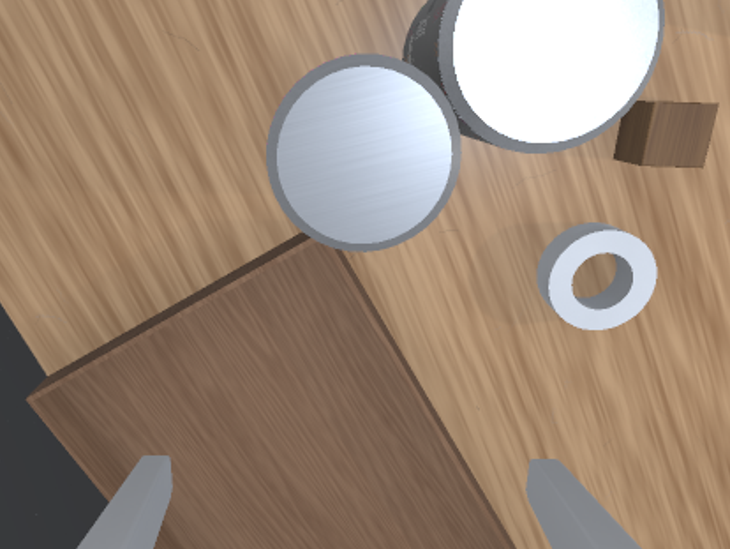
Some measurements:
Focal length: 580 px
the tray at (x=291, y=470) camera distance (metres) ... 0.366
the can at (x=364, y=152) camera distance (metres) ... 0.192
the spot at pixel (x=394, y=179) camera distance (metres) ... 0.196
